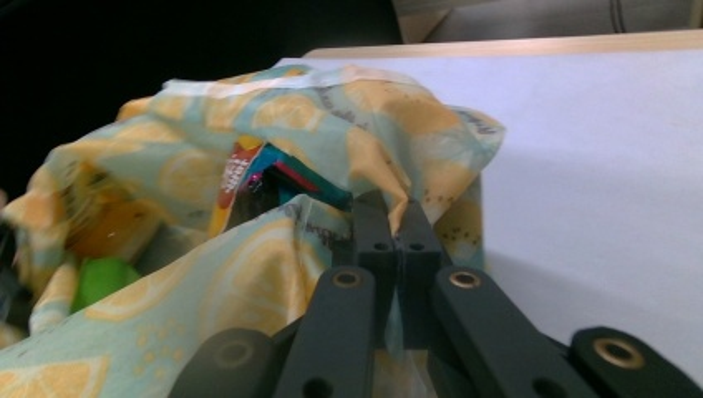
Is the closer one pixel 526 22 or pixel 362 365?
pixel 362 365

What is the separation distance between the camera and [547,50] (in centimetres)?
38.3

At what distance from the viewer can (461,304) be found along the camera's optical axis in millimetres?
64

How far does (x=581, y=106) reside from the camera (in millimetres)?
293

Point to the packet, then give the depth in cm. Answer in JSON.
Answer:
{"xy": [251, 171], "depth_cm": 16.2}

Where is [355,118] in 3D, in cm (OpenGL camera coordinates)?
(0.2, 3.2, -14.4)

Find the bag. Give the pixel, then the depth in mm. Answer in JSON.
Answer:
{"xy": [251, 274], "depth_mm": 97}

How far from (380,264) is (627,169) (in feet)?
0.78

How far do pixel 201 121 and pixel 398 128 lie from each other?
103mm

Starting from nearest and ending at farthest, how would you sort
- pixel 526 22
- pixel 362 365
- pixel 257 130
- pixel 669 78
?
pixel 362 365
pixel 257 130
pixel 669 78
pixel 526 22

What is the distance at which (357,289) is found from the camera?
6.9 centimetres

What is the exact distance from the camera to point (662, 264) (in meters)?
0.19

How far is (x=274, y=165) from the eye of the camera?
0.16 metres

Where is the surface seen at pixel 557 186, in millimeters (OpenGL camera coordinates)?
(147, 9, -254)

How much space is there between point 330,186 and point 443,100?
0.28 m

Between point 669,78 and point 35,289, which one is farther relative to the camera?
point 669,78

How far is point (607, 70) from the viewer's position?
0.31m

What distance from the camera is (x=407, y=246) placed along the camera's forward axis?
0.274 ft

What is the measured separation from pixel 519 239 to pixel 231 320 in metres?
0.21
